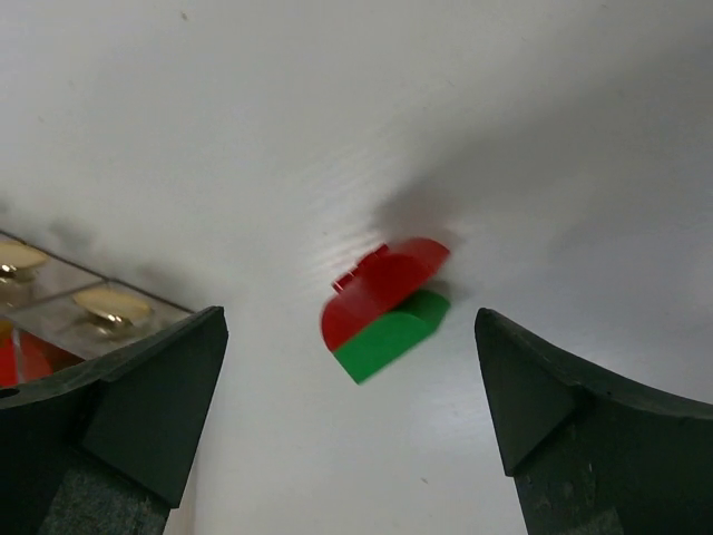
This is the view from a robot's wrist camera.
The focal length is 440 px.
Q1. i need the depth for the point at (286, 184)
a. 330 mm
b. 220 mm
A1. b. 220 mm

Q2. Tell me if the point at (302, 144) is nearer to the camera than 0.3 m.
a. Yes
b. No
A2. a. Yes

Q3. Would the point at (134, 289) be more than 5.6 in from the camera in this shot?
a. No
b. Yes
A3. b. Yes

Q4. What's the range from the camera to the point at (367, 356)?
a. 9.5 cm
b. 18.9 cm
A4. b. 18.9 cm

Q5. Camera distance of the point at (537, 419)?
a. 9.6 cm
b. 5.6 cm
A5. a. 9.6 cm

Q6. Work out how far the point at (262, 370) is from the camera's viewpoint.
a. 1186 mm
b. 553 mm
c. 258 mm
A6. c. 258 mm

